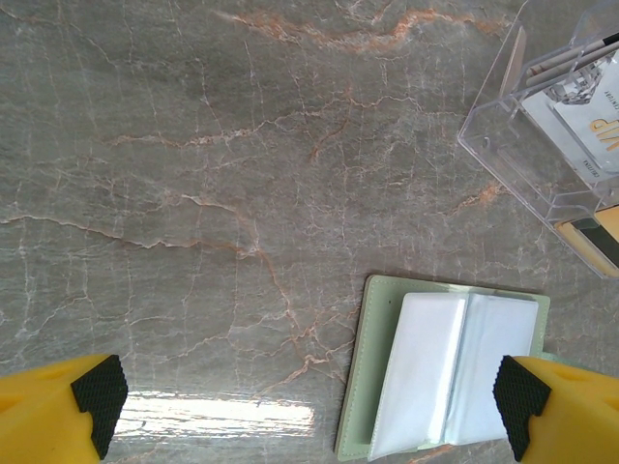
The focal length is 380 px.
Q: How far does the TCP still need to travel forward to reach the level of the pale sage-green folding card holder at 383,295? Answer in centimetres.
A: 10.4 cm
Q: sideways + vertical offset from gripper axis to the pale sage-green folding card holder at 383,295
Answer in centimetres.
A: right by 4.0 cm / down by 5.0 cm
